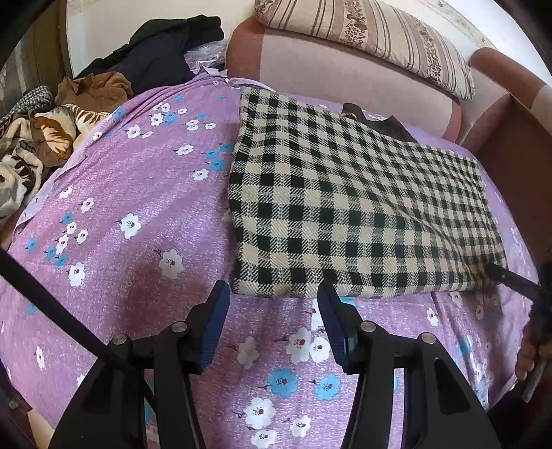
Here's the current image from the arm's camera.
What's the as-the-crow-flies distance from point [347, 239] to point [444, 325]? (Unit: inches)
6.5

Camera-to-point [297, 140] range? (Unit: inches)
9.0

Say the depth of point [248, 86]. (Unit: inches)
18.6

